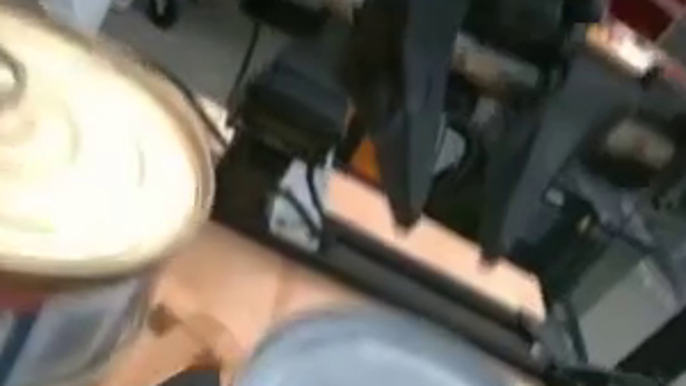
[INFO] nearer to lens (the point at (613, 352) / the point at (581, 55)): the point at (581, 55)
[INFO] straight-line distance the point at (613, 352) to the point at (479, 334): 1973 millimeters
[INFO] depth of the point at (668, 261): 3352 millimeters
